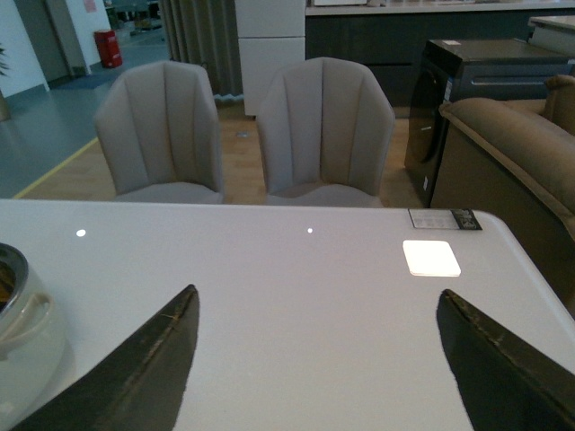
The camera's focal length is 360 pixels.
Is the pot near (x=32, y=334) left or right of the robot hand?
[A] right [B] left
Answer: [B] left
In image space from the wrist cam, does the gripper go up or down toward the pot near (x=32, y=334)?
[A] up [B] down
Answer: [B] down
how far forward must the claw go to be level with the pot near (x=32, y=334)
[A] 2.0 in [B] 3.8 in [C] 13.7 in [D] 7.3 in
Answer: [D] 7.3 in
